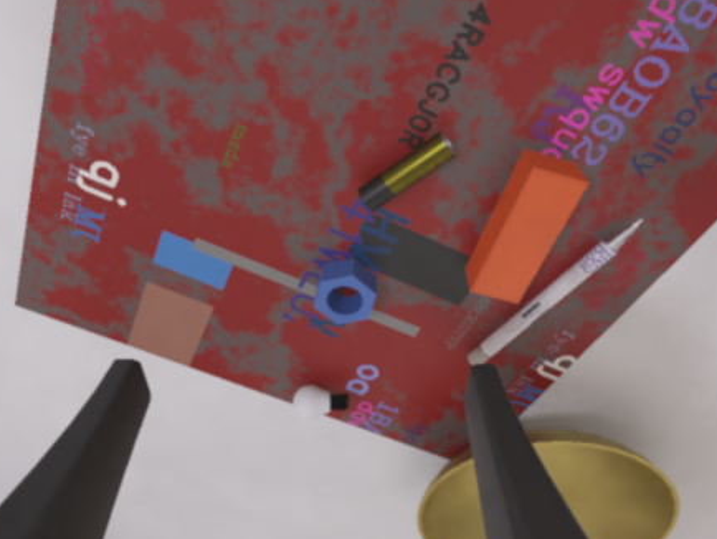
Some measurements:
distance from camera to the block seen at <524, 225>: 26.5 centimetres
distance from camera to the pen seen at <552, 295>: 30.8 centimetres
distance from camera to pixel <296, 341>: 34.9 centimetres
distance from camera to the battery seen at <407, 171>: 26.3 centimetres
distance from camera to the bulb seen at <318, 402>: 35.6 centimetres
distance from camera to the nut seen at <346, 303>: 32.1 centimetres
